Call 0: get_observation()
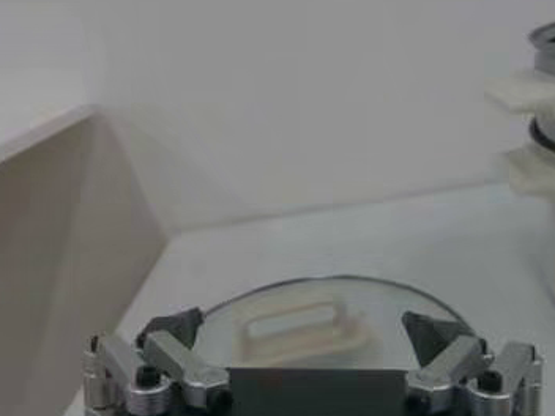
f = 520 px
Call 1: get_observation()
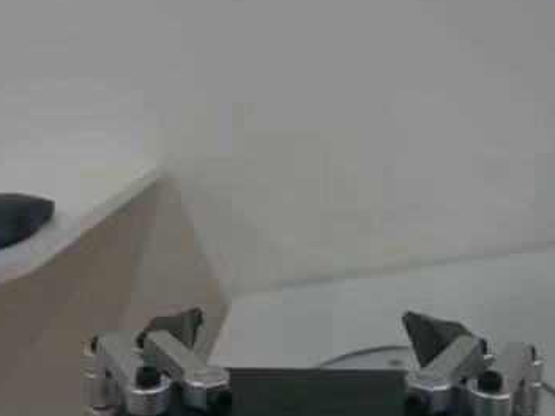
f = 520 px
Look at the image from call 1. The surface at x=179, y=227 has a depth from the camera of 74.4 cm.
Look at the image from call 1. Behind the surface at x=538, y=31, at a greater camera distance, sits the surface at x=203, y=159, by 10.1 cm.
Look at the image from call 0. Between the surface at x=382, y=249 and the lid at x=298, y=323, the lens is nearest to the lid at x=298, y=323.
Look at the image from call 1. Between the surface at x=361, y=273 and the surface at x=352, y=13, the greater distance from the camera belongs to the surface at x=361, y=273.
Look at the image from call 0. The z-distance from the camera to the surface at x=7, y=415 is 94.5 cm.
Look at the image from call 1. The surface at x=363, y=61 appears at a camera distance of 64.0 cm.
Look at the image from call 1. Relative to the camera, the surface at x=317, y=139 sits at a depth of 67.8 cm.
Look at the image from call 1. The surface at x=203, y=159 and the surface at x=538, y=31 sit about 44.7 cm from each other.
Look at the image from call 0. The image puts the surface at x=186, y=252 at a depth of 69.0 cm.
